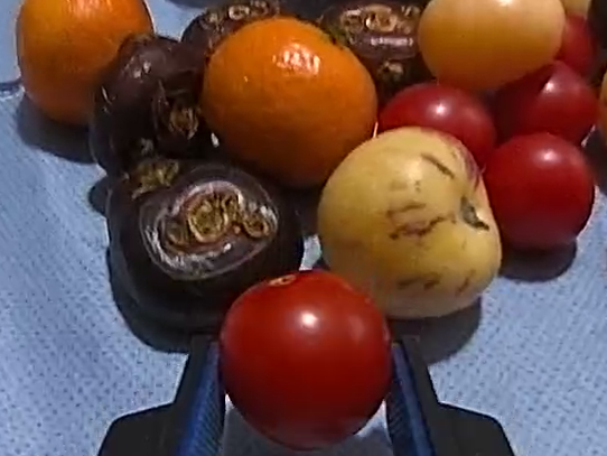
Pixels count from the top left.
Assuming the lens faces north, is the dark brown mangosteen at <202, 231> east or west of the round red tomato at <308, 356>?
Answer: west
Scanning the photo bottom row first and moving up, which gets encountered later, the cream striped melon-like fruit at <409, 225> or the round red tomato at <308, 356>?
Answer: the cream striped melon-like fruit
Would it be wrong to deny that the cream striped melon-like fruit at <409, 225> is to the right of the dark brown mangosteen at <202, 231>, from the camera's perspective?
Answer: yes
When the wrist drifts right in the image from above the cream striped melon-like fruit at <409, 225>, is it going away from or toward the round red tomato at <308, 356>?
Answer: away from
